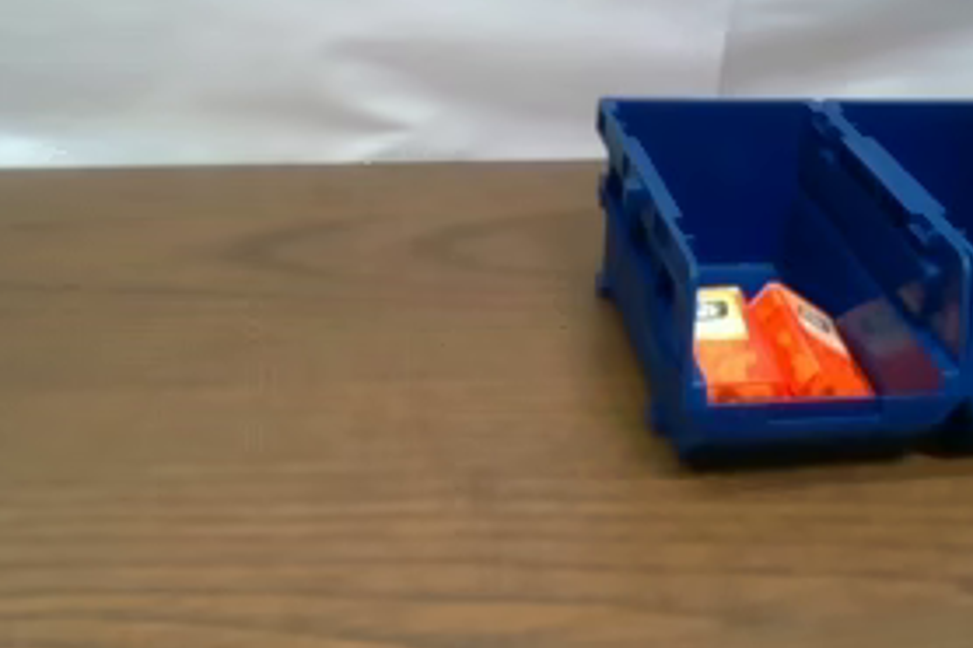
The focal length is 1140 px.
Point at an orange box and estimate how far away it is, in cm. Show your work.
Position in the image: (796, 327)
Endpoints: (768, 285), (838, 398)
Size in the image = sqrt((838 - 768)**2 + (398 - 285)**2) = 133 px
Actual size ~ 5.2 cm
Distance from the camera = focal length * actual size / size in the image = 1140 * 5.2 / 133 = 44.6 cm
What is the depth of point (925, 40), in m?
0.618
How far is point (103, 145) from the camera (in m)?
0.588
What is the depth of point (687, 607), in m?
0.346
